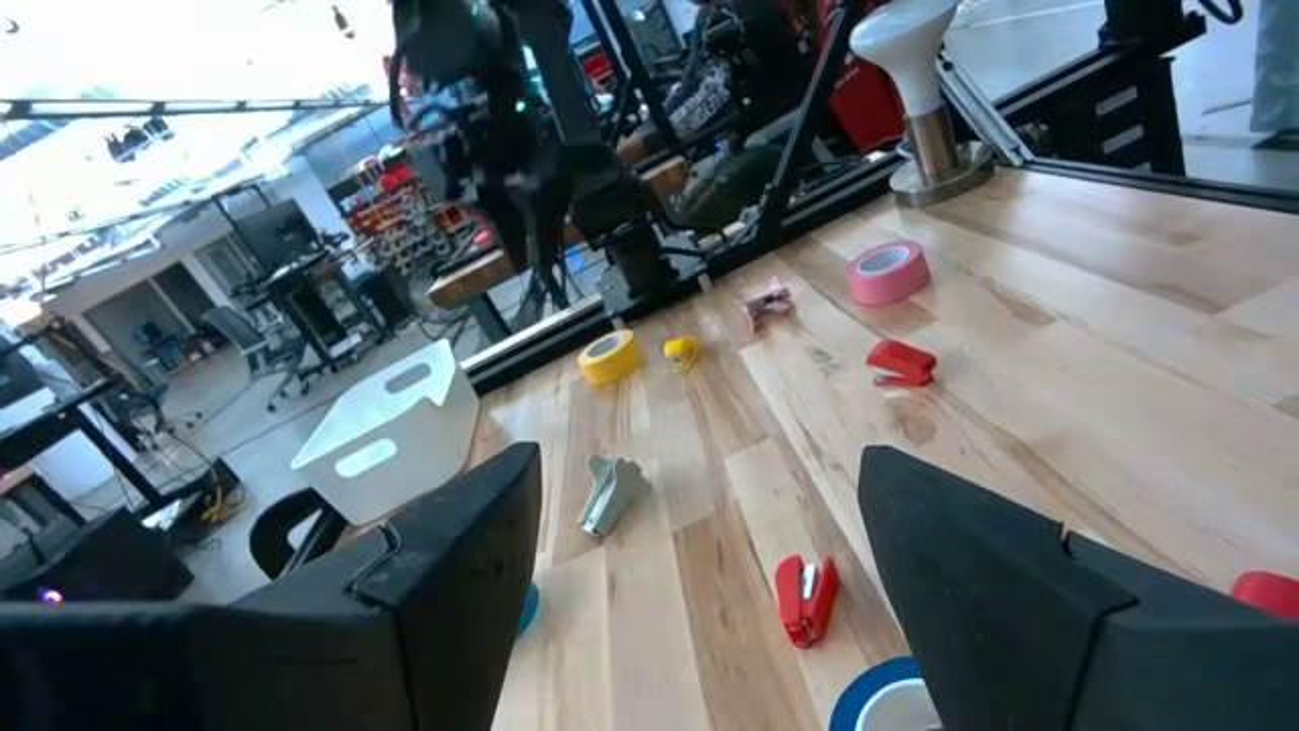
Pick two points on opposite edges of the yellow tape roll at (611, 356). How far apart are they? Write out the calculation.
Actual span ≈ 5.7 cm
Edges: (585, 373), (636, 342)
Apparent span = √((636 − 585)² + (373 − 342)²) = 60 px
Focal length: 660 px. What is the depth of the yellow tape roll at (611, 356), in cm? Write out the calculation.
Depth = focal length × actual span ÷ apparent span = 660 × 5.7 ÷ 60 = 62.7 cm
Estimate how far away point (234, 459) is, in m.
4.46
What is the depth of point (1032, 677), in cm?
6.8
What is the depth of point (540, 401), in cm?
68.1
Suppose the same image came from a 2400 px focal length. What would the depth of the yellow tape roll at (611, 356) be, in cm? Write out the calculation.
Depth = focal length × actual span ÷ apparent span = 2400 × 5.7 ÷ 60 = 228.0 cm
